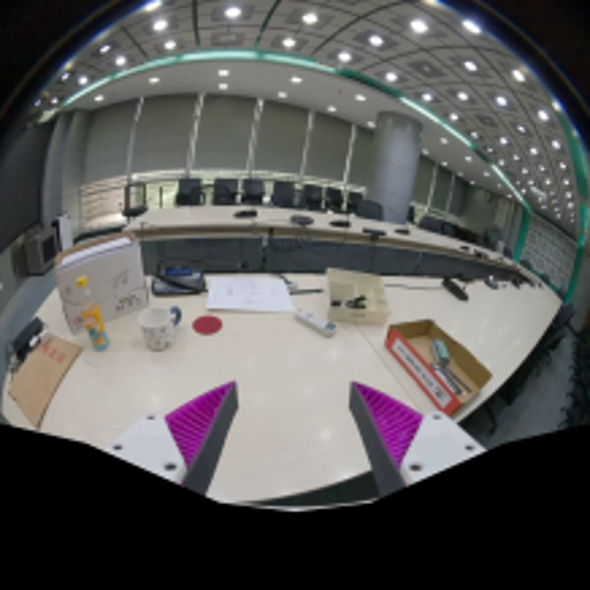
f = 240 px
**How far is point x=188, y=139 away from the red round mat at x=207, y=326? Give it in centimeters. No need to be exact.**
507cm

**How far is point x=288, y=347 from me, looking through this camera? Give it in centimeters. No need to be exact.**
63cm

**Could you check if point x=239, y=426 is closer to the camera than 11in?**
No

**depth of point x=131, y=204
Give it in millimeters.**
3907mm

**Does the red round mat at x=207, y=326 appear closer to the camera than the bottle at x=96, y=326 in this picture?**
No

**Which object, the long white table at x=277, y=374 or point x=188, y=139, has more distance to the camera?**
Point x=188, y=139

